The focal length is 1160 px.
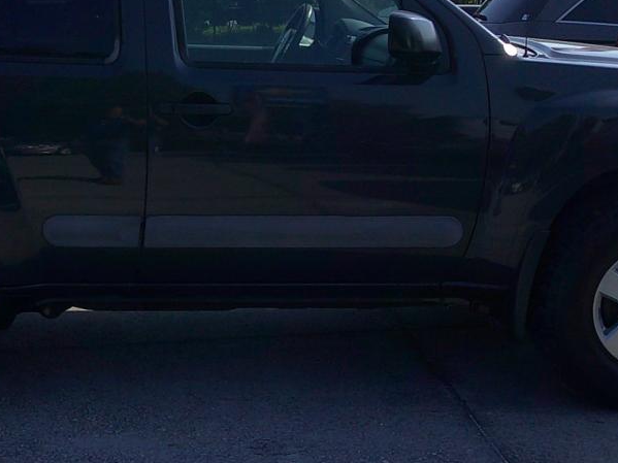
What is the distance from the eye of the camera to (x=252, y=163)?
4496mm

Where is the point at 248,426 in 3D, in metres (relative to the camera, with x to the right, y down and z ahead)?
(-0.25, 0.78, 4.65)

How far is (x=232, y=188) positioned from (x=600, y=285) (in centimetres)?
153

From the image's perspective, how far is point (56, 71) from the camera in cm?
434

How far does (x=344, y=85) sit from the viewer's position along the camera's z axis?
14.9 ft

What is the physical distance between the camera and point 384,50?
4.63m

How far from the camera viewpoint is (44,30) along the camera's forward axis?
4369 mm

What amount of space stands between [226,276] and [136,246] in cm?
39

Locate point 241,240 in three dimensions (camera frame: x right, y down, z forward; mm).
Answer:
(-266, 36, 4569)

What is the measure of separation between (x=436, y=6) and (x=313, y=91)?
618 mm

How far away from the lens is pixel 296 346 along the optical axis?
5704 mm

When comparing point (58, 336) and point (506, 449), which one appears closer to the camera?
point (506, 449)

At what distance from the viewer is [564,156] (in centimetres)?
469

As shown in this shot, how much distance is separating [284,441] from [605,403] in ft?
4.50

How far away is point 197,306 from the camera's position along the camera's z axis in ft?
15.4

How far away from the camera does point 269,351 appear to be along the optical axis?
5623mm

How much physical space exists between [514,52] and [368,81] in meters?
0.64

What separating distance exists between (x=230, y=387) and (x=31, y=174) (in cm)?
136

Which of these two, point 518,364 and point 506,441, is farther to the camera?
point 518,364

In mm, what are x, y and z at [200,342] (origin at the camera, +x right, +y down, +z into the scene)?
(-537, 551, 5722)

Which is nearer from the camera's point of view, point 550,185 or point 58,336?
point 550,185
